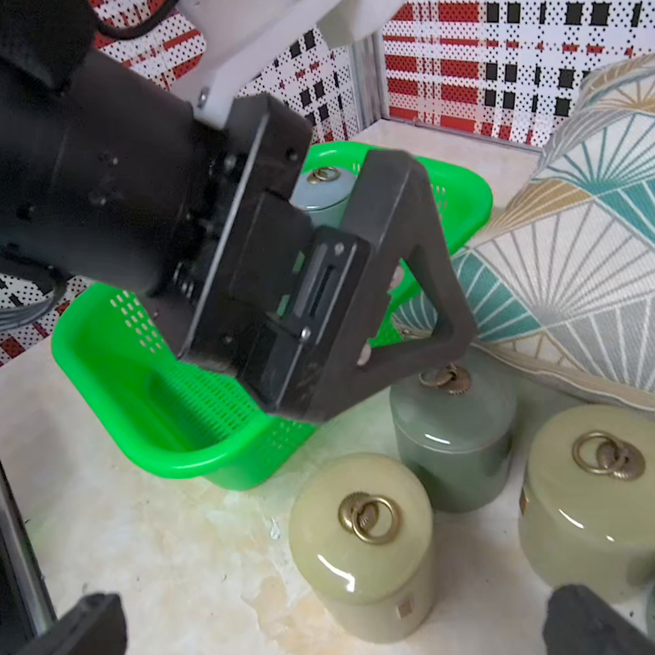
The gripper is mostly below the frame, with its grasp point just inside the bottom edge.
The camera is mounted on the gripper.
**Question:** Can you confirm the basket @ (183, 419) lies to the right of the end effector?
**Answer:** No

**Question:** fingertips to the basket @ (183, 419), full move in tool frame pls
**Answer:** 14.1 cm left, 15.1 cm down and 30.7 cm forward

